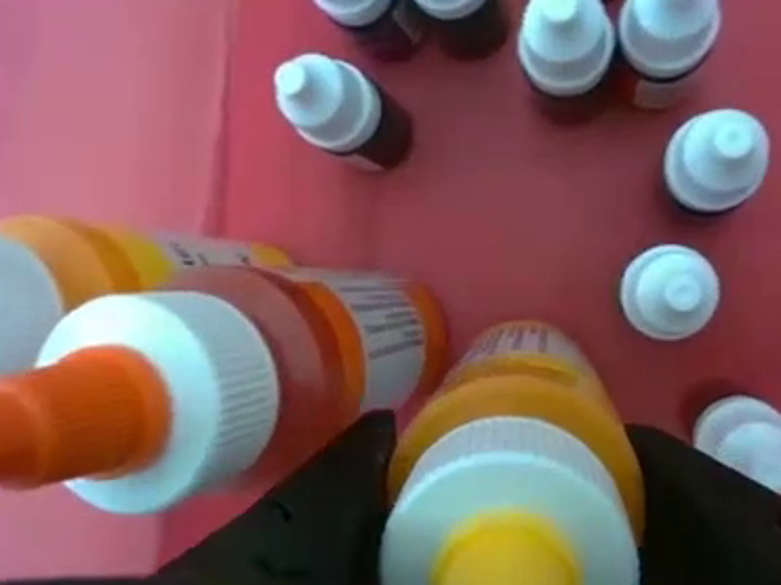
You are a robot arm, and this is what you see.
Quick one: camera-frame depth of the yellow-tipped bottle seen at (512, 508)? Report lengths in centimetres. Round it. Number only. 7
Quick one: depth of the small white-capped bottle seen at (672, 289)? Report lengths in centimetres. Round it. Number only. 12
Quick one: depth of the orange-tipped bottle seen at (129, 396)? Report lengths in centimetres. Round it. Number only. 8
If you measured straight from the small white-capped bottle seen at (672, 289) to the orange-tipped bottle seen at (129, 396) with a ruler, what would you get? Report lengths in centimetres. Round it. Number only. 9
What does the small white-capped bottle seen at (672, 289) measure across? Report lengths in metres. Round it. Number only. 0.02
